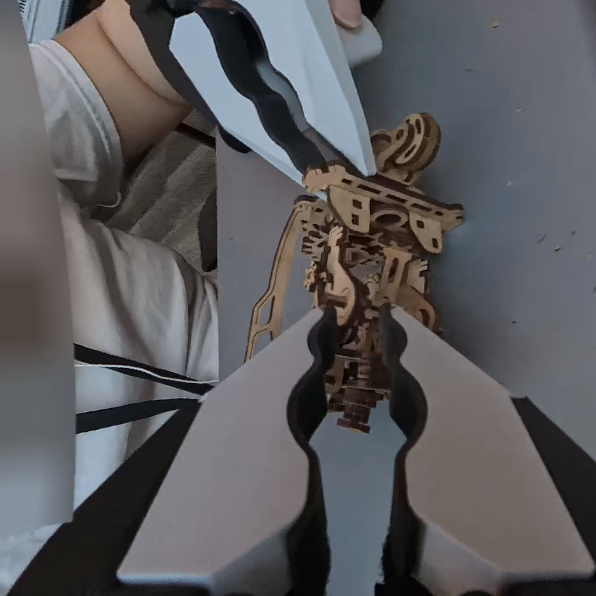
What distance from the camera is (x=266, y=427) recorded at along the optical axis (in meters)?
0.09

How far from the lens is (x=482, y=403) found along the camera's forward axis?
3.45 inches

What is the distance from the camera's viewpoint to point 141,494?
77mm

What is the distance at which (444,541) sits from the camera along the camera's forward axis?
0.203 feet

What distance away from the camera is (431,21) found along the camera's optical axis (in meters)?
0.25

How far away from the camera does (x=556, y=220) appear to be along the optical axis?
0.558 feet

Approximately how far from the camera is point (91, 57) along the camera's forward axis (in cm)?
44.4

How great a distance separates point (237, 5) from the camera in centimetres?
18.2

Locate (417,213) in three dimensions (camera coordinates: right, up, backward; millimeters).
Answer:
(52, 34, -192)

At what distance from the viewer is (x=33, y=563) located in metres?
0.07

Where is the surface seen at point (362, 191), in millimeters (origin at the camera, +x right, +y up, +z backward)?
(27, 39, -181)
